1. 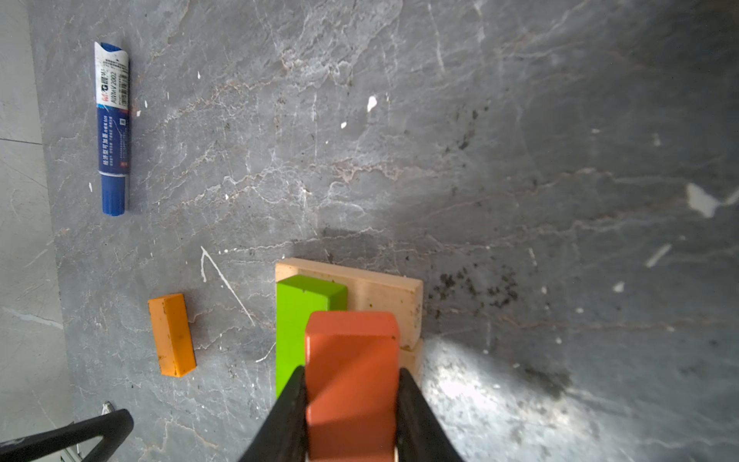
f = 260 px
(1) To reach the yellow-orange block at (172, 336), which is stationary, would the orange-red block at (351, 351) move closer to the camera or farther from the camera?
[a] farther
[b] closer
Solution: a
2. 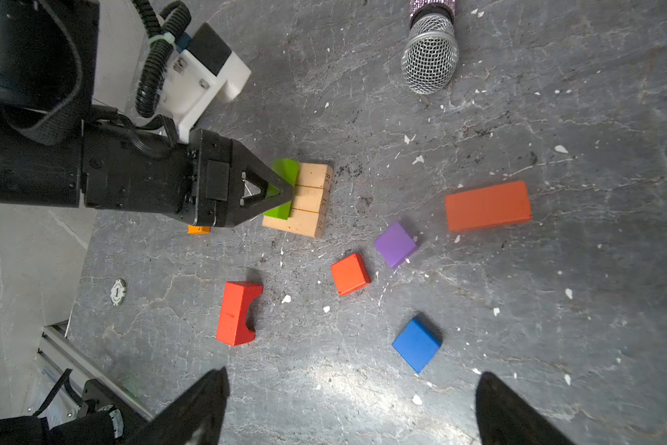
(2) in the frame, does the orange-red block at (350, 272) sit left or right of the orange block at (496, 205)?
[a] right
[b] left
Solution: b
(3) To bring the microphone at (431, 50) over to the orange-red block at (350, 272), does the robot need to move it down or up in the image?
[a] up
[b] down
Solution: b
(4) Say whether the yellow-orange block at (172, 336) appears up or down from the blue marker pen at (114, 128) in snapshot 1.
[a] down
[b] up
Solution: a
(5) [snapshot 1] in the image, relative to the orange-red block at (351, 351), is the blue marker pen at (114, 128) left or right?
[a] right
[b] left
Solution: b
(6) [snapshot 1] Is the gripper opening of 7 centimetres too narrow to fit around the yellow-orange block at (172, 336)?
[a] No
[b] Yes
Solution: a
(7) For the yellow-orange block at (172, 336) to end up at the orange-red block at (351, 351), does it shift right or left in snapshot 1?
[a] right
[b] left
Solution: a
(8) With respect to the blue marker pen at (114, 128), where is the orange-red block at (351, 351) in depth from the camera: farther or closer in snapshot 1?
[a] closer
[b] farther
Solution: a
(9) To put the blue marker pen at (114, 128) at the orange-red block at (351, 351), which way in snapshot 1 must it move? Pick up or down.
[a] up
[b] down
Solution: b
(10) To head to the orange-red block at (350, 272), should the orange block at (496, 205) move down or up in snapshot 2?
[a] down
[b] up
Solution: a
